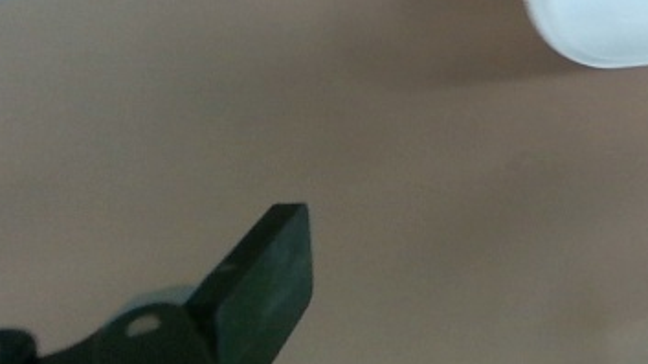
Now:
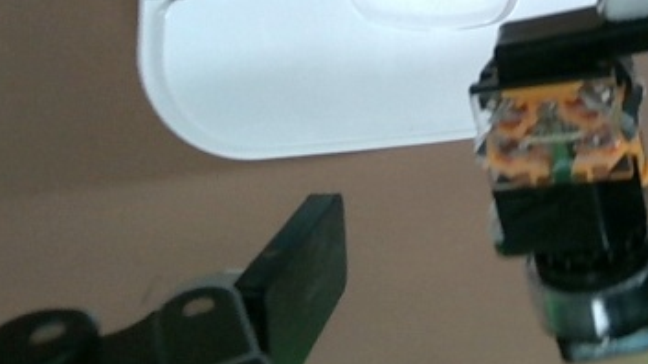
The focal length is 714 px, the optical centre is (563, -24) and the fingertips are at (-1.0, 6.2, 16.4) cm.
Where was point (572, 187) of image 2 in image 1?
out of view
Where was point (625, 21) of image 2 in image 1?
out of view
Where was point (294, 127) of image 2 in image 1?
[639, 44]
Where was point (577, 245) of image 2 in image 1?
out of view
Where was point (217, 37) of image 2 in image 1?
out of view
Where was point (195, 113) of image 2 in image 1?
[573, 34]
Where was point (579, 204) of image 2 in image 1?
out of view
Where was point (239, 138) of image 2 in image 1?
[601, 53]
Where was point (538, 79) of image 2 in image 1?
out of view
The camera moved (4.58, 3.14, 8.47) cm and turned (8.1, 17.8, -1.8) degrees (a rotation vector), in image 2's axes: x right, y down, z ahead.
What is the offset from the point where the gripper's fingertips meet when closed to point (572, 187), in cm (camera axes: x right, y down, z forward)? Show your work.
Same point in image 1: out of view, so can't triangulate
Depth ≈ 15.8 cm
Right of the camera = (x − centre x) × depth ÷ focal length = (572 − 563) × 15.8 ÷ 714 = 0.2 cm
Down from the camera = (y − centre y) × depth ÷ focal length = (187 − (-24)) × 15.8 ÷ 714 = 4.7 cm
From the fingertips = (right, down, depth) − fingertips = (0.2, 4.7, 15.8) − (-1.0, 6.2, 16.4) = (1.2, -1.5, -0.6) cm
Is that point where the fingertips would close? maybe
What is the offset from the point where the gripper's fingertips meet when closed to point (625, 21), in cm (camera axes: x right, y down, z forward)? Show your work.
Same point in image 1: out of view, so can't triangulate
Depth ≈ 15.7 cm
Right of the camera = (x − centre x) × depth ÷ focal length = (625 − 563) × 15.7 ÷ 714 = 1.4 cm
Down from the camera = (y − centre y) × depth ÷ focal length = (21 − (-24)) × 15.7 ÷ 714 = 1.0 cm
From the fingertips = (right, down, depth) − fingertips = (1.4, 1.0, 15.7) − (-1.0, 6.2, 16.4) = (2.4, -5.2, -0.7) cm
Is that point where the fingertips would close? no
